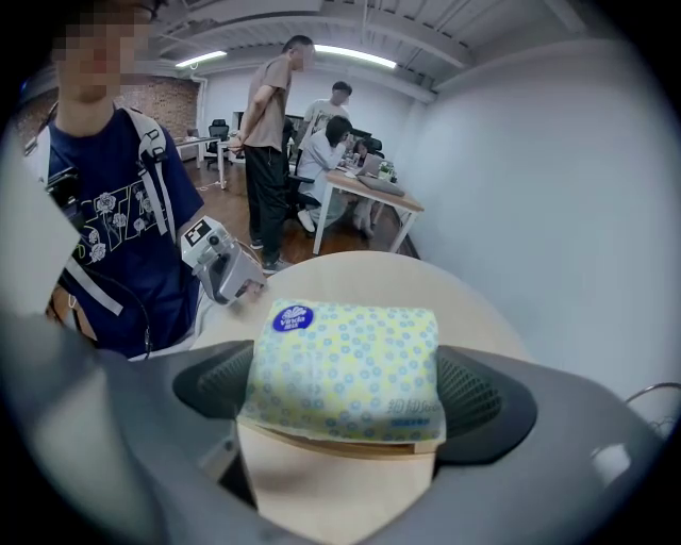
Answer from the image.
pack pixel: (346, 367)
